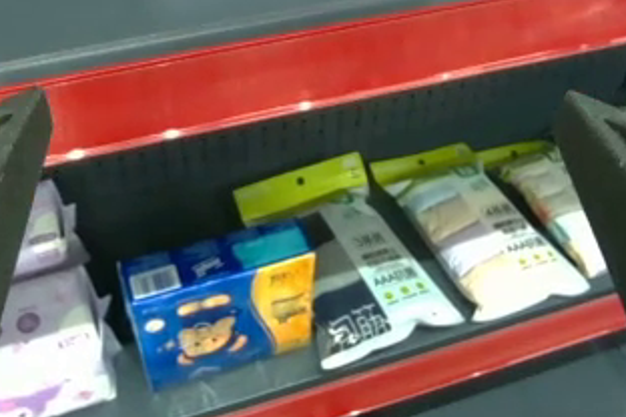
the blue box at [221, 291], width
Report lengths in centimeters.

15.7 cm.

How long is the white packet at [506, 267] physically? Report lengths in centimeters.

17.5 cm.

